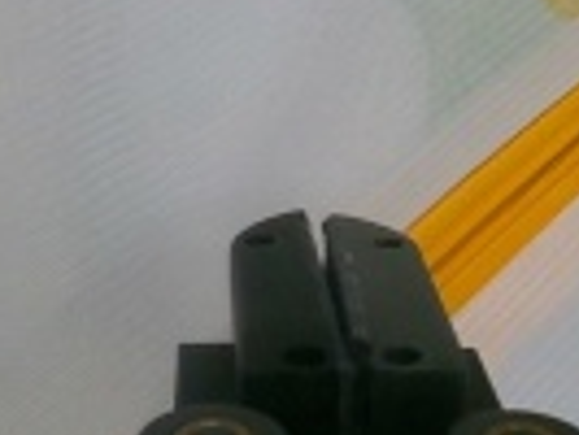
In this image, is the spot at (402, 89) over 58 mm away from the camera?
yes

In this picture, how far from the camera is the spot at (180, 41) in millimeters?
127

I'm checking: the spot at (498, 19) further than 90 mm from the camera?
yes

I want to know how far the spot at (189, 145) is from the camera. Report lengths in millimeters.
122

From this vantage point, how far off is the spot at (37, 36) in millimeters?
124

